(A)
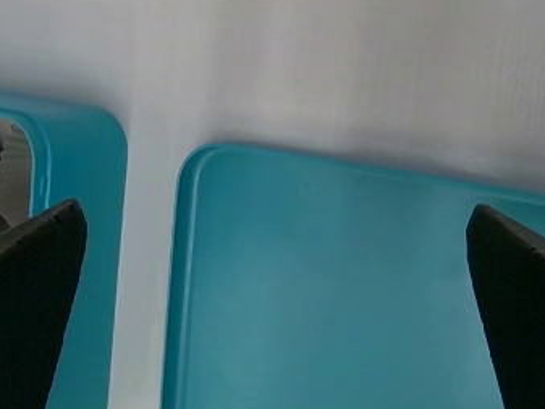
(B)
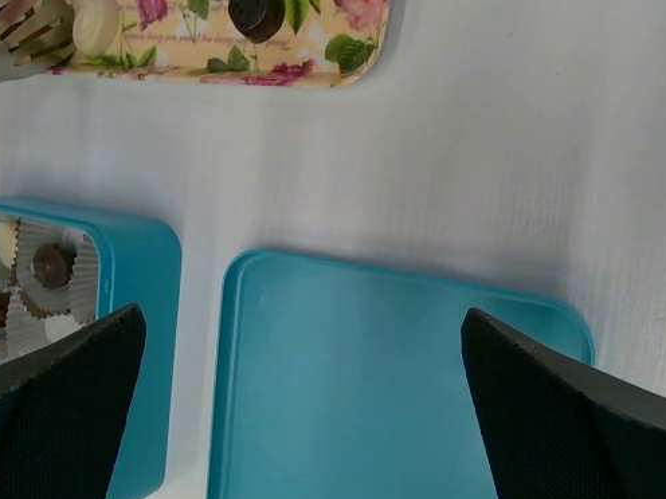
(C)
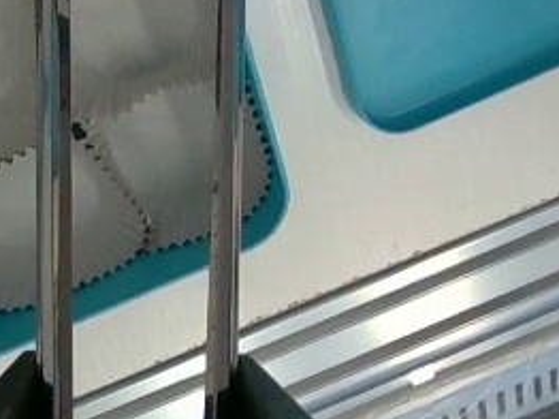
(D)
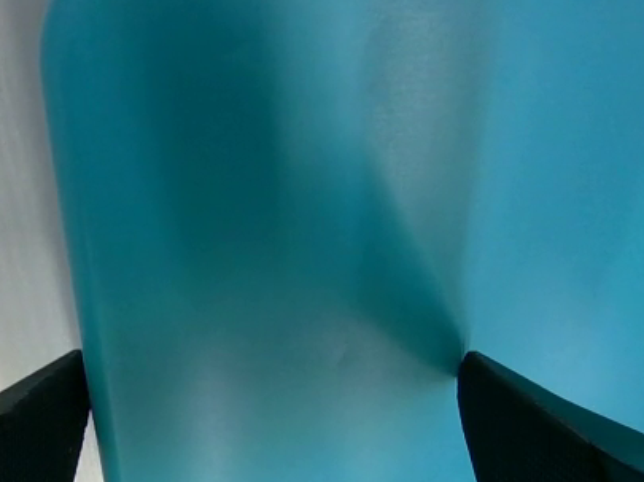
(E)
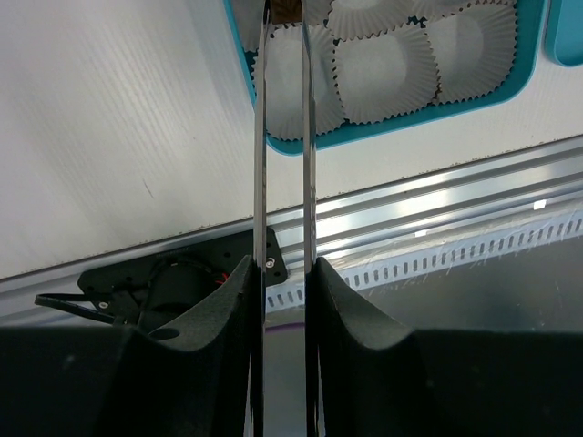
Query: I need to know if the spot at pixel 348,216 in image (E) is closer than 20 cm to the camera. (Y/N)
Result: N
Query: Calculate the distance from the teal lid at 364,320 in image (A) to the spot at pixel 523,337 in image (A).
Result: about 16.5 cm
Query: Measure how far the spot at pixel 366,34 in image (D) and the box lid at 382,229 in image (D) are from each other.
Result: about 3.7 cm
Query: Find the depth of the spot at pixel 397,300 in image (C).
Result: about 42.0 cm
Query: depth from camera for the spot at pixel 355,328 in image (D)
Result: about 13.3 cm
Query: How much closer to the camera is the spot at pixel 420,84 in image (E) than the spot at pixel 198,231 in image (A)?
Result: 5.9 cm
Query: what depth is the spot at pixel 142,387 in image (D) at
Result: about 12.2 cm
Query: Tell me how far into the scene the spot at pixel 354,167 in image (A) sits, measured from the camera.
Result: about 27.1 cm
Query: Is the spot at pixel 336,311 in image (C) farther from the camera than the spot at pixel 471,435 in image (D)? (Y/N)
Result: Y
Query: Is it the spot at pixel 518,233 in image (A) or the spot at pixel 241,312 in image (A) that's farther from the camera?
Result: the spot at pixel 241,312 in image (A)
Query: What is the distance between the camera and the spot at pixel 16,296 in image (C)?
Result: about 31.2 cm
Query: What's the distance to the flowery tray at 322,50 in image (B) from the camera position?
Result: about 26.6 cm
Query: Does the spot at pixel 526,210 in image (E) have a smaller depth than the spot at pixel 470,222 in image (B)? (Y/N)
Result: N
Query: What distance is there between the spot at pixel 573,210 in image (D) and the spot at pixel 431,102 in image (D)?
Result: about 4.7 cm
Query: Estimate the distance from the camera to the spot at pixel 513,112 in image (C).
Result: about 39.4 cm
